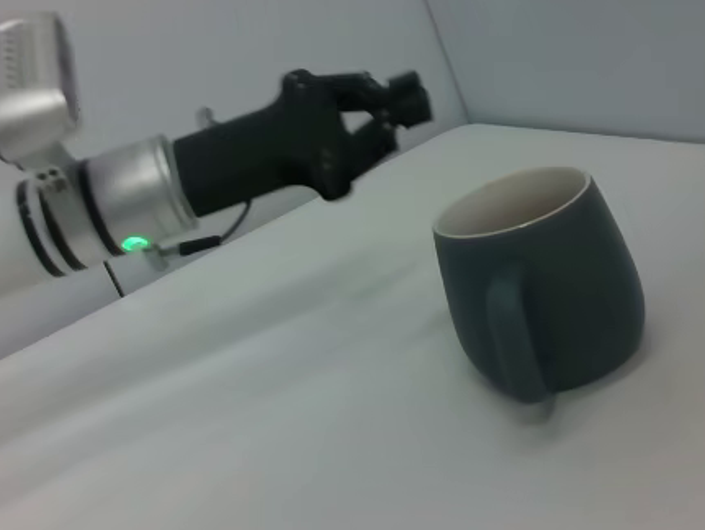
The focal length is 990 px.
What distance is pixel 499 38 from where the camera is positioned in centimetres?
83.6

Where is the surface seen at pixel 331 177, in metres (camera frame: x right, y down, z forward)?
(-0.012, -0.049, 0.546)

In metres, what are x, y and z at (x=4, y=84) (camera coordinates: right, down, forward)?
(-0.174, -0.090, 0.493)

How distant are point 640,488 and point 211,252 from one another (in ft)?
1.836

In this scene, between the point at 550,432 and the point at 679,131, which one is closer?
the point at 550,432

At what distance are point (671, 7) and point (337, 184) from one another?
10.52 inches

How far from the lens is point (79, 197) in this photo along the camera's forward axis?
53.4 cm

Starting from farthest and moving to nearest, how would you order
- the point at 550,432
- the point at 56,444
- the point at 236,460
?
the point at 56,444 > the point at 236,460 > the point at 550,432

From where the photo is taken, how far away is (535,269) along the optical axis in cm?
44.9

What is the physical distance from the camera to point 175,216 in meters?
0.548

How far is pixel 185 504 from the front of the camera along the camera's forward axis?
1.666ft

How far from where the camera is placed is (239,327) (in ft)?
2.294

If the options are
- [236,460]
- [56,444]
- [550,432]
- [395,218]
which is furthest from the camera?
[395,218]

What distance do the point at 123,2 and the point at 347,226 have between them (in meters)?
0.262

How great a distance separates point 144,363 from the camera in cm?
70.3

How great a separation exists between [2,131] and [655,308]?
0.340 metres

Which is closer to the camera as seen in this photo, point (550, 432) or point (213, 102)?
point (550, 432)

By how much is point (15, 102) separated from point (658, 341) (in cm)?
33.4

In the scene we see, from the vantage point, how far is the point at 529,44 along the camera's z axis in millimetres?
807

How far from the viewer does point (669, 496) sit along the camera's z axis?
1.256ft

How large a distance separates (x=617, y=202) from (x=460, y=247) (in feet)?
0.762

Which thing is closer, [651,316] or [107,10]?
[651,316]

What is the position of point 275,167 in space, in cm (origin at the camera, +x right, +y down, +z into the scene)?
(-4.3, -5.4, 54.8)
